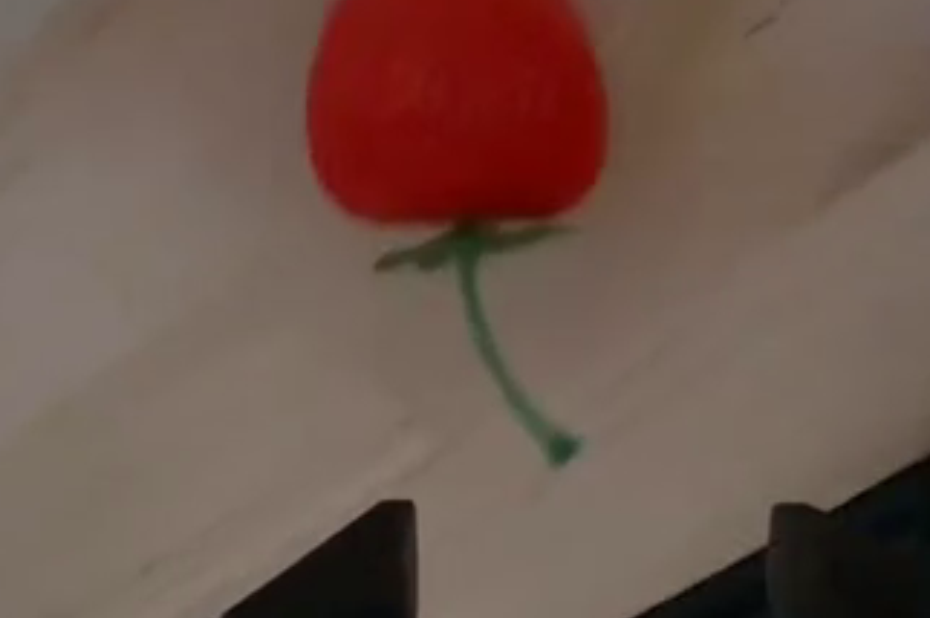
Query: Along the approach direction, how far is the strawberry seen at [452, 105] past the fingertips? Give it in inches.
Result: 0.8
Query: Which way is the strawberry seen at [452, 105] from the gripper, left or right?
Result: left
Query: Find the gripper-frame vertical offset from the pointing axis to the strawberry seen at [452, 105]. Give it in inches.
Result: 1.9 up
